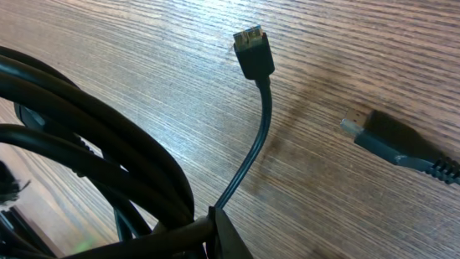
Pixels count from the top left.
Confirm or deny: the small connector near (252, 46) is wider than 3 cm.
no
Checking: how far is the small connector near (252, 46) from the black USB plug near (385, 136), in centimeters? Roughly is fine.
8 cm
